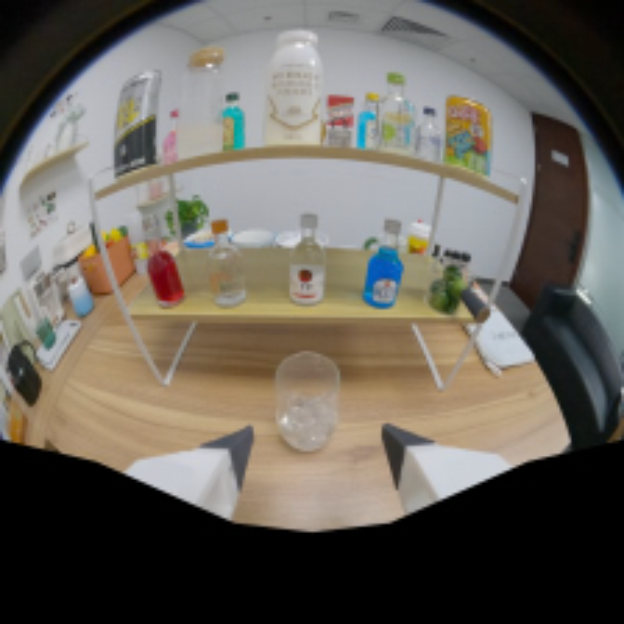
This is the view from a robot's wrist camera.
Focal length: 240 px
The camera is thirty-two centimetres above the work surface.
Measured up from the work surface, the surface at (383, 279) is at twenty centimetres.
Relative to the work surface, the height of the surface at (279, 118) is thirty-six centimetres.
